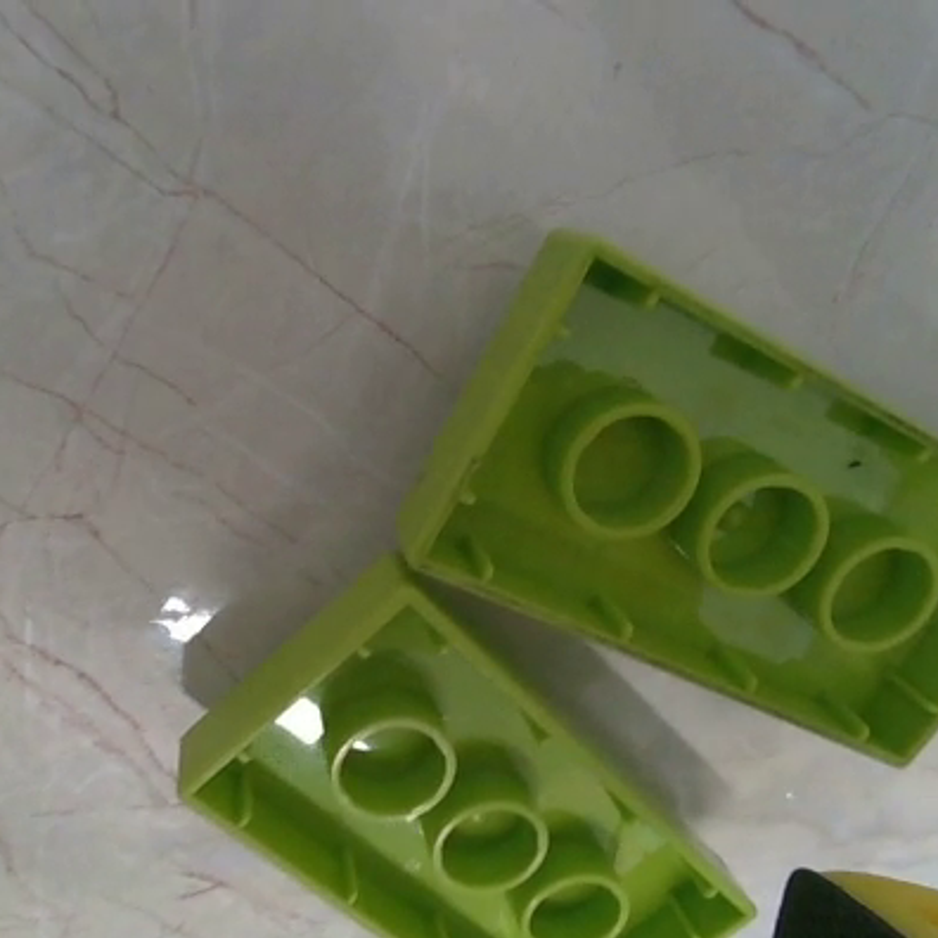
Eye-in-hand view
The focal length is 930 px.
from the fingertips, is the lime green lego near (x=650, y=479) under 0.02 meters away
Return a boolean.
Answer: false
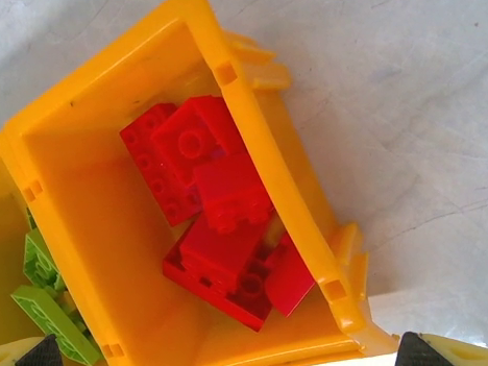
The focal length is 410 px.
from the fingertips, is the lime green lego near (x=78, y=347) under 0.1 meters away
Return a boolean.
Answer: false
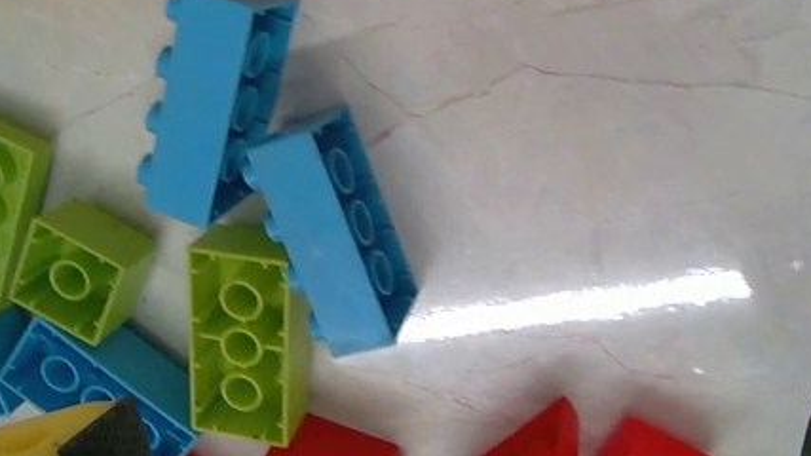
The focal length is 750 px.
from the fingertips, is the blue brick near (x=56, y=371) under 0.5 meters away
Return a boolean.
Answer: true
